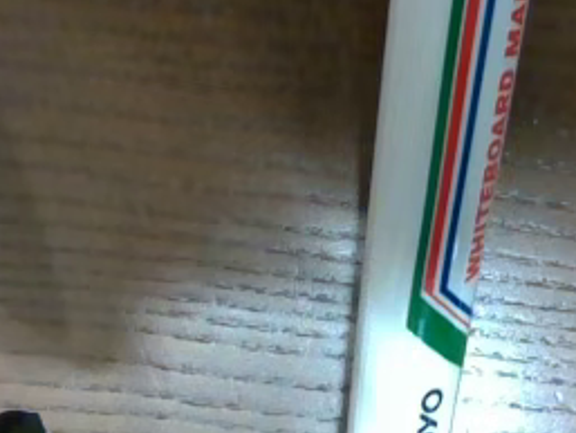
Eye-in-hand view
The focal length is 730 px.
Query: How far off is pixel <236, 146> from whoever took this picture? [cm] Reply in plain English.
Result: 9.8 centimetres or so.
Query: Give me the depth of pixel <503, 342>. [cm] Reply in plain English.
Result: Roughly 10.6 centimetres from the viewpoint.
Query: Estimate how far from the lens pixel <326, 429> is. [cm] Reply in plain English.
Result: Its depth is about 11.5 centimetres.
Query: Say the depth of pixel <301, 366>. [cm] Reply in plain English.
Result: It's 11.1 centimetres away.
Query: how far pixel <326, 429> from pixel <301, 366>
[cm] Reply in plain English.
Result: They're about 1.2 centimetres apart.
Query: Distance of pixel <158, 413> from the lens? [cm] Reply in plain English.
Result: Depth: 11.7 centimetres.
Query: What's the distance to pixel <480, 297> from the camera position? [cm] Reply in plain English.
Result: Roughly 10.3 centimetres.
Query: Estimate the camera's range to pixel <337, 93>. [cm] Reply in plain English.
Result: The depth is 9.4 centimetres.
